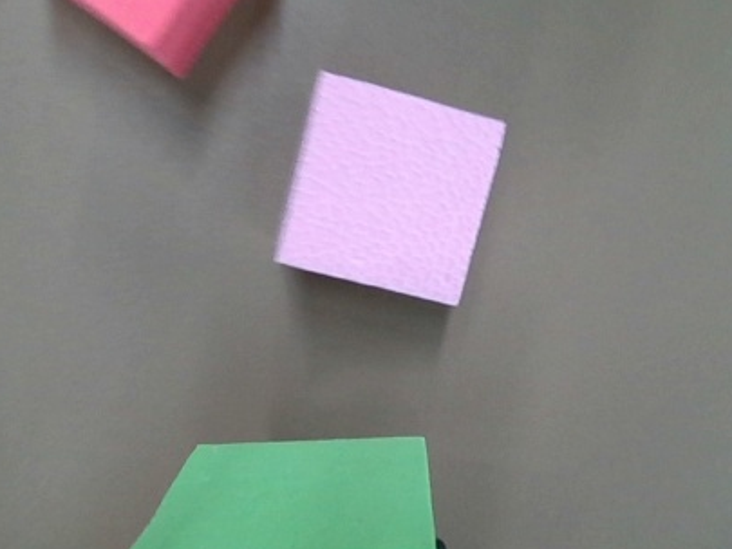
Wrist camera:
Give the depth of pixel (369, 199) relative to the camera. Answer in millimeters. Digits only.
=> 220
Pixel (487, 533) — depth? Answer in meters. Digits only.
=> 0.30
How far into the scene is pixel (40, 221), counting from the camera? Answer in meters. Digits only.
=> 0.27
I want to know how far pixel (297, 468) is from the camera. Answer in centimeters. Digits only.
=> 17
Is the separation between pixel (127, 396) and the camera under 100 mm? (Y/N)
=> N.
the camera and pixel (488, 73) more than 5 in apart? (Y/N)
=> Y.
